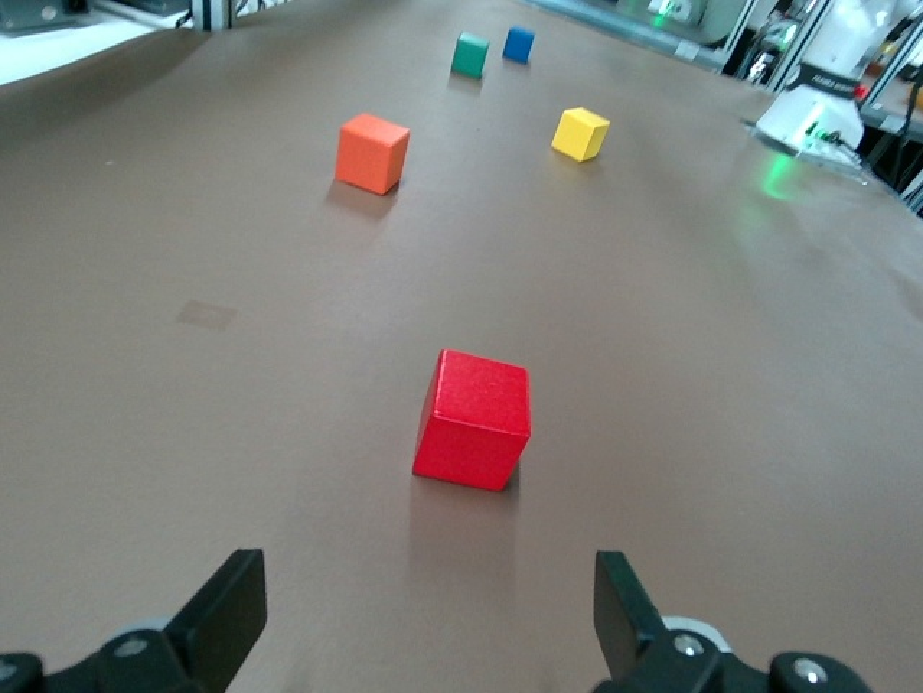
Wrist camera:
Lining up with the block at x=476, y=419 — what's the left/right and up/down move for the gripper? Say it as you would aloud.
Right: fifteen millimetres, up: twenty-one millimetres

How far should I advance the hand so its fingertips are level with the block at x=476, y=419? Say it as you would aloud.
One hundred five millimetres

